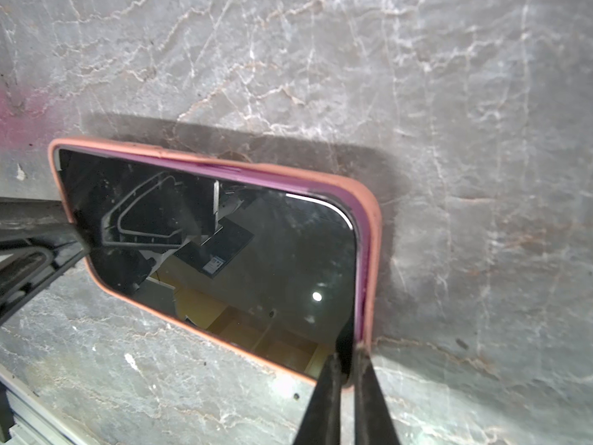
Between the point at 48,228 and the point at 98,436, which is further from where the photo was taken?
the point at 98,436

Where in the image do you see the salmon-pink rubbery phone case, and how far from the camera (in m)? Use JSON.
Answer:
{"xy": [373, 246], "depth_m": 0.088}

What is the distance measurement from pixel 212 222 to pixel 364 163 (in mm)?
63

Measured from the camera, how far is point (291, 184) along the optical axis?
0.094m

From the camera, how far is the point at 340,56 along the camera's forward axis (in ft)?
0.264

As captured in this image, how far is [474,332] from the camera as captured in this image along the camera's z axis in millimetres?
82

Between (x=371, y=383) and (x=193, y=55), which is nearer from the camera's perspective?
(x=371, y=383)

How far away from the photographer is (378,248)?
0.090 metres

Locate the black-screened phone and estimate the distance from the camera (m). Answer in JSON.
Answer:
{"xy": [246, 263], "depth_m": 0.114}

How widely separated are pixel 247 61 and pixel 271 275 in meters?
0.070

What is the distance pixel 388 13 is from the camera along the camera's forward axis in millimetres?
71

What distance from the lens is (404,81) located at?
0.073m

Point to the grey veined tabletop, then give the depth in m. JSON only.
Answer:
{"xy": [545, 185], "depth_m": 0.062}

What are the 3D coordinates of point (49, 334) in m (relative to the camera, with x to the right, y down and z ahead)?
(-0.178, 0.076, 0.252)

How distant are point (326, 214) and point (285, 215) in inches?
0.62

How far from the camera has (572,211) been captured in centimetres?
6.0

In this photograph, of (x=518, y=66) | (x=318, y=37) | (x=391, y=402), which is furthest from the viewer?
(x=391, y=402)

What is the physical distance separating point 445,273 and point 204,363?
0.131m

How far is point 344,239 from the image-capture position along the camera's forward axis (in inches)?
3.46

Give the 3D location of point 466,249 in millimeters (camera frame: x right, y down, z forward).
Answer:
(49, 7, 76)
